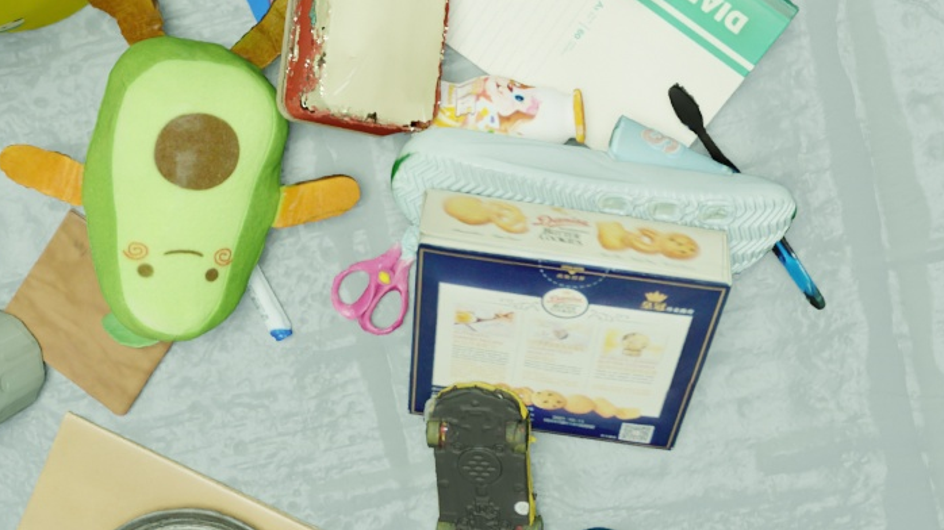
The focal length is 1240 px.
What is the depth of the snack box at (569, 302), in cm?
77.2
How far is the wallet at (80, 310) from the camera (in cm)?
86.5
